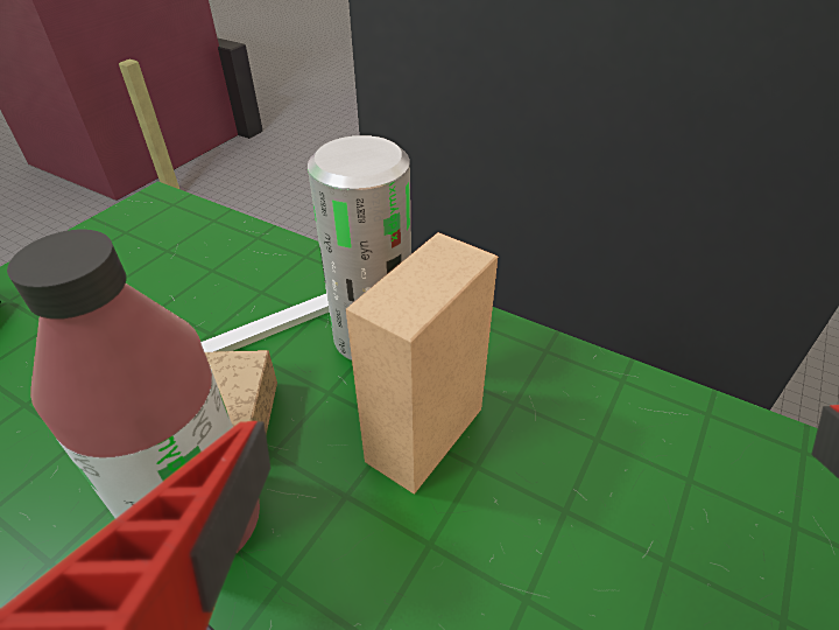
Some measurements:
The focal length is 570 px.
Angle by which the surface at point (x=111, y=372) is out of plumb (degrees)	27
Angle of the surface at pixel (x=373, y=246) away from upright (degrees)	0
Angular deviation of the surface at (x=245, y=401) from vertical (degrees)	90
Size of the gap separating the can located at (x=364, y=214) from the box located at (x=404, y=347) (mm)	31
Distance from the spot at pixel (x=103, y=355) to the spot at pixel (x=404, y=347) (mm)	106
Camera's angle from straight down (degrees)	47
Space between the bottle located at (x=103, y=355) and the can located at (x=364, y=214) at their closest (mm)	95
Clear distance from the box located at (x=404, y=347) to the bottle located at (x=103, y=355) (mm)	58
